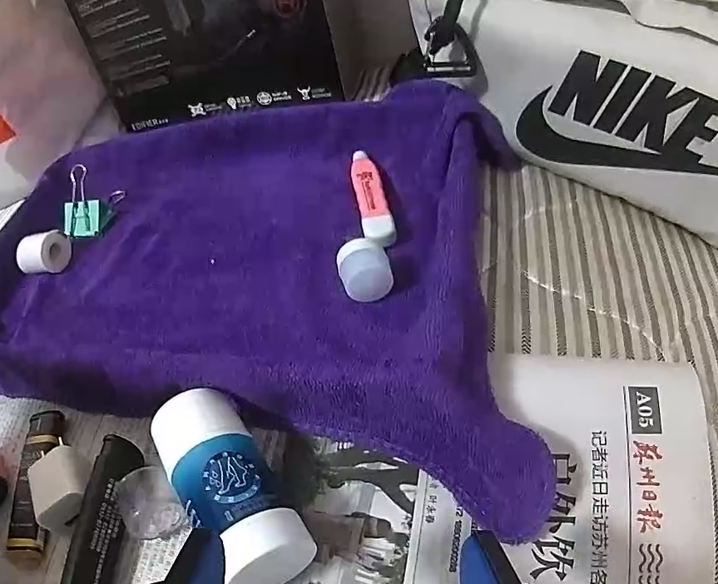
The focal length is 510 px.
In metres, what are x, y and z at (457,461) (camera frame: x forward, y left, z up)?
(0.162, -0.033, -0.056)

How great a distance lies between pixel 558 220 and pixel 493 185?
0.157 feet

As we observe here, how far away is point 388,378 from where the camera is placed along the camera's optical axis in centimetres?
16.7

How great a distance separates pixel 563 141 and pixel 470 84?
0.063 m

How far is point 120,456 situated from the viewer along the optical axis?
0.191m

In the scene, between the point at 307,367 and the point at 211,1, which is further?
the point at 211,1

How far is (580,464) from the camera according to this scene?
0.168 meters

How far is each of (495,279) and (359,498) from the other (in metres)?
0.126

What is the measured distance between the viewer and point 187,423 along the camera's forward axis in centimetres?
17.4

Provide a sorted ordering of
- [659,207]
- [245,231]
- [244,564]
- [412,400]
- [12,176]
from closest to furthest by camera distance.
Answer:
[244,564]
[412,400]
[659,207]
[245,231]
[12,176]

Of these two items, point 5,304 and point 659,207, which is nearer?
point 659,207

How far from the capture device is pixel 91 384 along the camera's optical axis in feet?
0.698

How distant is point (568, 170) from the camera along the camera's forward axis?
278 mm

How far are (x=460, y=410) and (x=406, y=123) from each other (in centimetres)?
20.7

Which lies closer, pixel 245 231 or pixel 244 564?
pixel 244 564

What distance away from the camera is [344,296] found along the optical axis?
0.244 meters

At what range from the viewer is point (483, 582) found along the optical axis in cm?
8.9

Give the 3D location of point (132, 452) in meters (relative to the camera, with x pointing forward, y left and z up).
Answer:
(0.196, 0.097, -0.065)

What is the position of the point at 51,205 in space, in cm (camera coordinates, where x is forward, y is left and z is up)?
(35.9, 24.4, 8.3)

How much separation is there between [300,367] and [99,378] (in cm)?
10.1

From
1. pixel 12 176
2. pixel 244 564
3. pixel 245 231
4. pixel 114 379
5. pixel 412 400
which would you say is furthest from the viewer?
pixel 12 176

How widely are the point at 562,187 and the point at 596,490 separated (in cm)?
19.0

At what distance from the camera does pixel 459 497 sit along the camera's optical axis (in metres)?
0.168
